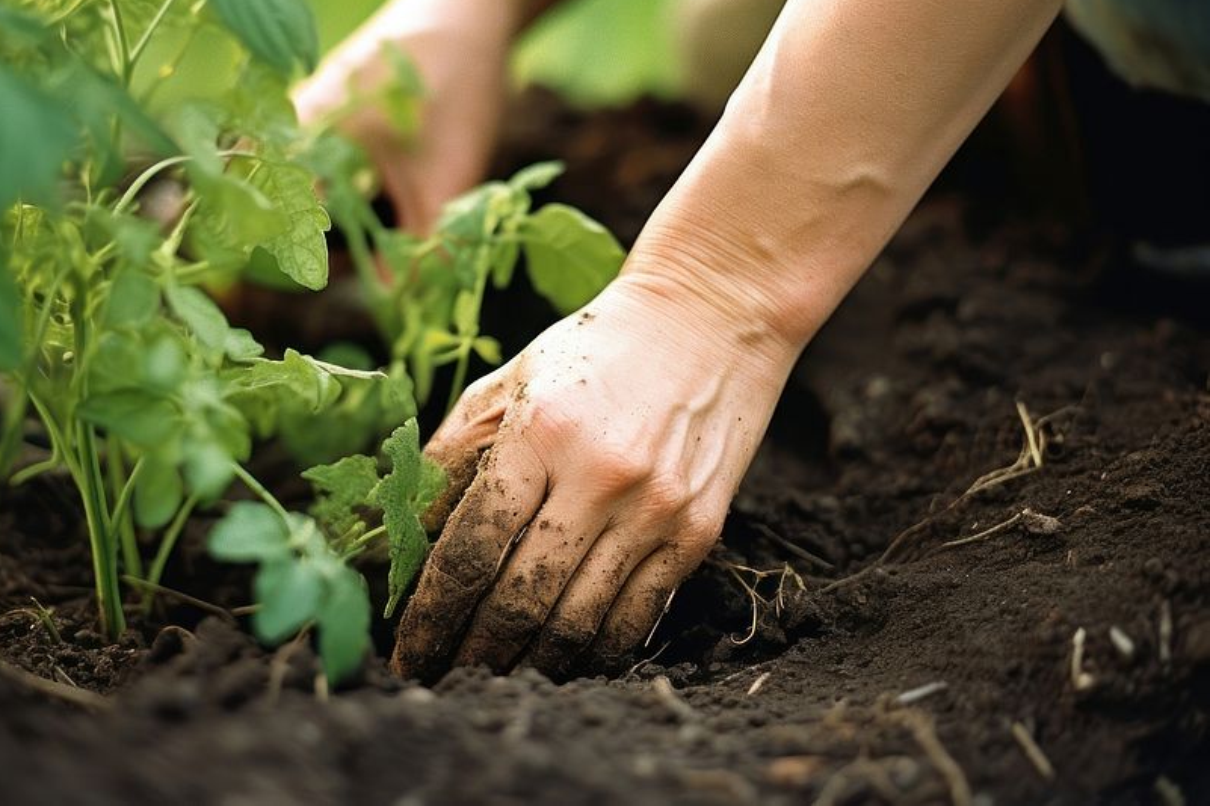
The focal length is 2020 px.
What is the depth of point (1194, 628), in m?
0.649
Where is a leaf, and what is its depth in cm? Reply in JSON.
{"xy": [405, 506], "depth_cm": 69.6}
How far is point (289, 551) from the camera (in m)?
0.620
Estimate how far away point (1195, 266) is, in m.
0.978
